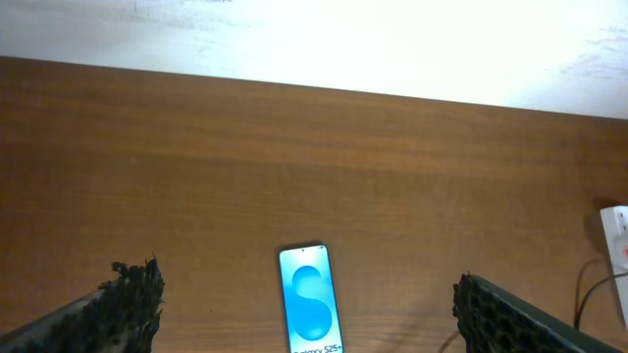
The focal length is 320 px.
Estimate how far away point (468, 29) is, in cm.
43.0
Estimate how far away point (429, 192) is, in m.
0.541
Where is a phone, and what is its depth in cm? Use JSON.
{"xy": [312, 322], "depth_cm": 45.1}
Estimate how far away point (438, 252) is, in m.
0.512
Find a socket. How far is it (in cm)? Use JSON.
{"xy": [613, 215], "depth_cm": 55.2}
